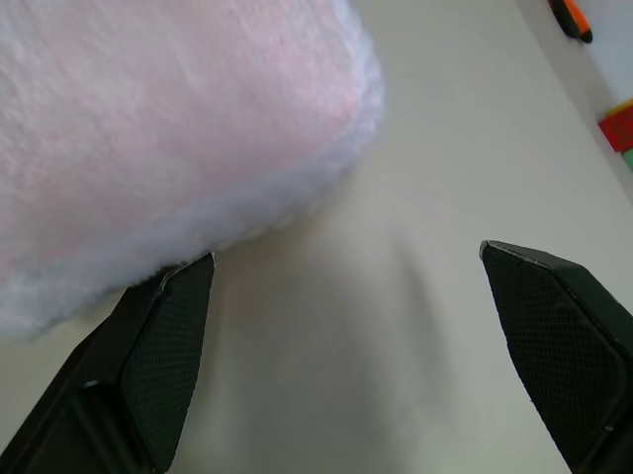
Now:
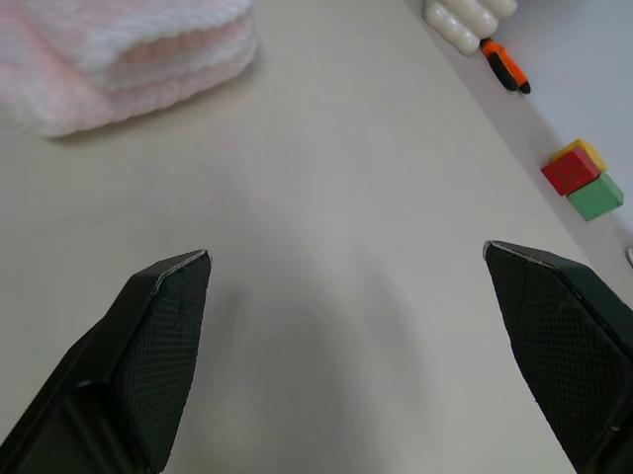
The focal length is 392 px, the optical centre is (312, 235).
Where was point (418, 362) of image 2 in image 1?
[489, 286]
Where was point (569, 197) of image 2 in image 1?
[624, 154]
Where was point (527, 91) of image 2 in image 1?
[589, 40]
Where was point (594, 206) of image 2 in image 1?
out of view
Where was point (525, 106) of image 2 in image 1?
[585, 56]
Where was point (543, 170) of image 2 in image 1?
[600, 124]
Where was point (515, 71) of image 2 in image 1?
[579, 17]
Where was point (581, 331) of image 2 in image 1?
on the gripper
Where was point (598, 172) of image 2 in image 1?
out of view
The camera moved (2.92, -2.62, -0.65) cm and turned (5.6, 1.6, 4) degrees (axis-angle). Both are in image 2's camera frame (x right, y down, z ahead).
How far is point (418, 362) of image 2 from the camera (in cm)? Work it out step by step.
Match in image 1: (489, 286)
Lens distortion: small
With the camera's turn undone = (489, 286) rotated by (-5.6, -1.6, -4) degrees = (483, 312)
Shift in x = 483 − 418 = 65 px
Pixels from centre = 483 − 312 = 171 px
Depth = (focal length × move right − pixels from centre × move ahead) / shift = (392 × 2.92 − 171 × (-0.65)) / 65 = (1144.64 − (-111.15)) / 65 = 1255.79 / 65 = 19.3 cm
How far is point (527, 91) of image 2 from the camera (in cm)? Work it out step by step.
Match in image 1: (589, 40)
Lens distortion: small
With the camera's turn undone = (589, 40) rotated by (-5.6, -1.6, -4) degrees = (549, 72)
Shift in x = 549 − 527 = 22 px
Pixels from centre = 549 − 312 = 237 px
Depth = (focal length × move right − pixels from centre × move ahead) / shift = (392 × 2.92 − 237 × (-0.65)) / 22 = (1144.64 − (-154.05)) / 22 = 1298.69 / 22 = 59.0 cm
